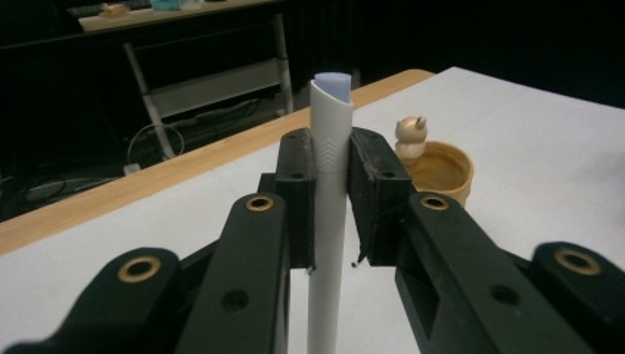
Q1. depth of the spot at pixel (80, 233)
A1. roughly 0.33 meters

Q2. Quick check: how far is the spot at pixel (80, 233) from the spot at pixel (64, 87)?
A2. roughly 1.30 meters

Q3. Say how much deeper the spot at pixel (376, 78) sits than the spot at pixel (385, 220).
A3. roughly 1.40 meters

Q4. depth of the spot at pixel (89, 33)
A4. roughly 0.85 meters

Q5. I'd like the distance from the camera to the spot at pixel (273, 102).
A5. roughly 2.19 meters

Q6. What's the camera depth reading for the spot at pixel (64, 87)?
A6. roughly 1.29 meters

Q7. Determine the distance from the spot at pixel (273, 102) to the spot at pixel (376, 78).
A7. roughly 0.91 meters

